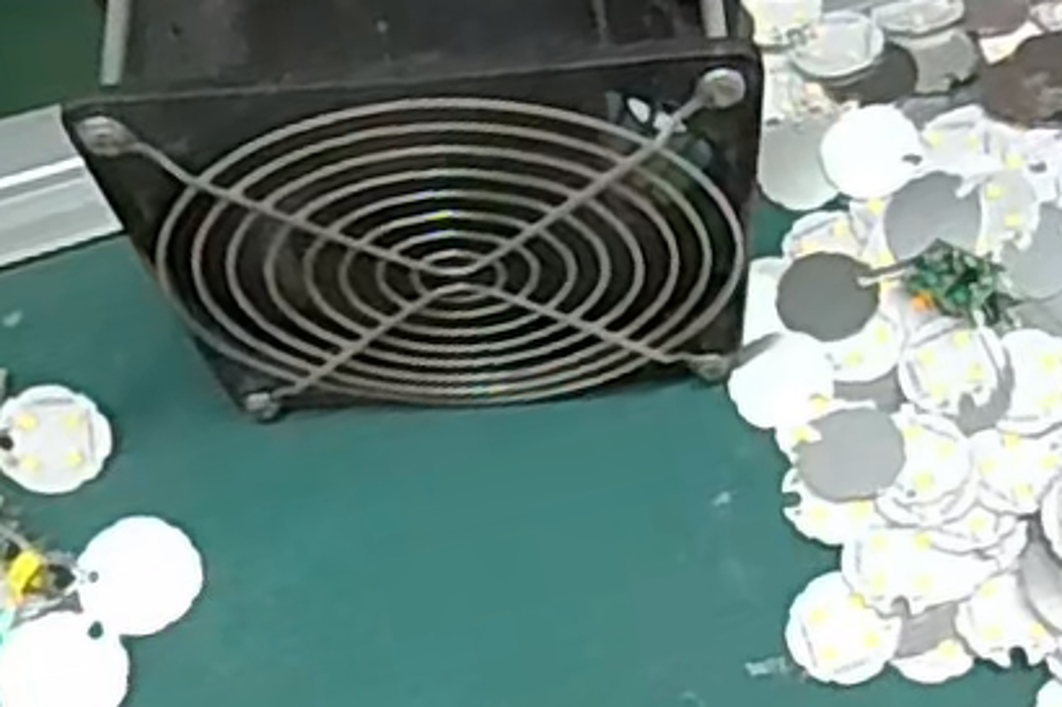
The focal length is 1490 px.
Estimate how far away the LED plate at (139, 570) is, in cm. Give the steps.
Endpoints: (74, 576), (205, 576)
Physical size ≈ 2.9 cm
Size in the image = 205 - 74 = 131 px
Distance from the camera = focal length × physical size / size in the image = 1490 × 2.9 / 131 = 33.0 cm
